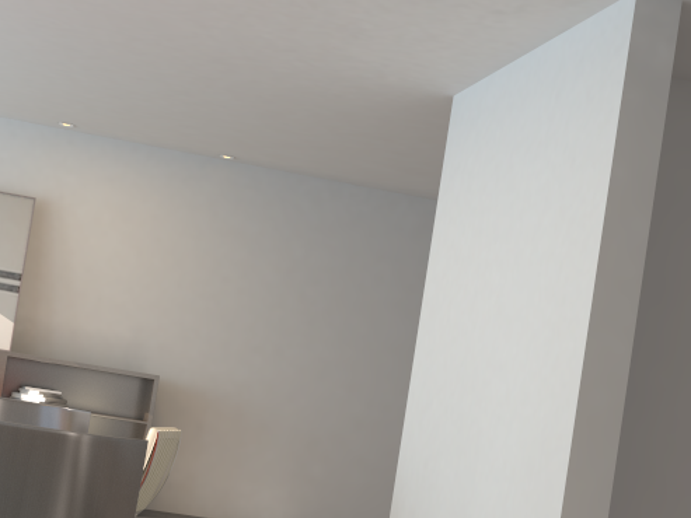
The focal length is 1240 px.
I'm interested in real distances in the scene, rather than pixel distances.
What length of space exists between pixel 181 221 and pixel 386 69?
3844 millimetres

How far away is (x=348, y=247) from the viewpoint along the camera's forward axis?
11289 mm

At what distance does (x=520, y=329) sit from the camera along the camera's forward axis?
6.25 m

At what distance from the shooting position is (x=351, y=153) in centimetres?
1001

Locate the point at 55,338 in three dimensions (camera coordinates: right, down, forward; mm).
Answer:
(-2493, 676, 10499)

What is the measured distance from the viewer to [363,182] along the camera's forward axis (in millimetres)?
11174

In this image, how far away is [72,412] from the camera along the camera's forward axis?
3.90 m

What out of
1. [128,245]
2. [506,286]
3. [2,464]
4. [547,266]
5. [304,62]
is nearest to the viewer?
[2,464]

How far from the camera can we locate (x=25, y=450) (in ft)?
7.85

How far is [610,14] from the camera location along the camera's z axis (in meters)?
5.97

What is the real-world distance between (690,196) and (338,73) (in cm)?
221

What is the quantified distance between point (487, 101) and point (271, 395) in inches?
176

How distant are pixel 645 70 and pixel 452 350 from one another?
2.05 metres

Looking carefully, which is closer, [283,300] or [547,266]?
[547,266]

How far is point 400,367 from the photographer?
11330 millimetres

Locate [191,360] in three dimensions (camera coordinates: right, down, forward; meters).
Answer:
(-1.35, 0.89, 10.81)

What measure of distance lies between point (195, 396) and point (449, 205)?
4.03 meters

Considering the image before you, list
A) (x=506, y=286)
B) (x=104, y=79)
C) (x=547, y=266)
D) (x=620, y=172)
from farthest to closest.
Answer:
(x=104, y=79) > (x=506, y=286) > (x=547, y=266) > (x=620, y=172)

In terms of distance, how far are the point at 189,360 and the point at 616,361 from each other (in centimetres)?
582

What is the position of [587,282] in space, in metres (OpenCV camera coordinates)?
(1.07, 0.11, 5.65)

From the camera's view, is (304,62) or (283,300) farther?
(283,300)

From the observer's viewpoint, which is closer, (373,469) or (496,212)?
(496,212)

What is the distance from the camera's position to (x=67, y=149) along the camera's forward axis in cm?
1066
